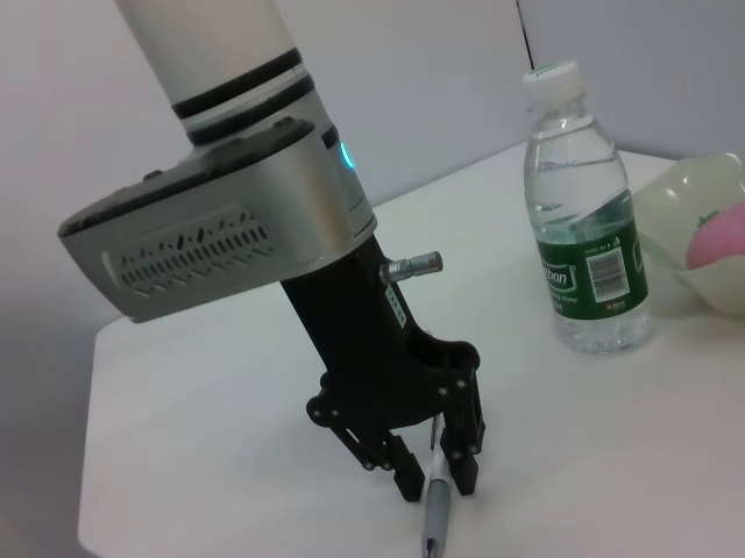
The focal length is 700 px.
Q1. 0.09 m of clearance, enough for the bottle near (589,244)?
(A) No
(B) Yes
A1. B

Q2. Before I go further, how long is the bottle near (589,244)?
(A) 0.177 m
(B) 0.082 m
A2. A

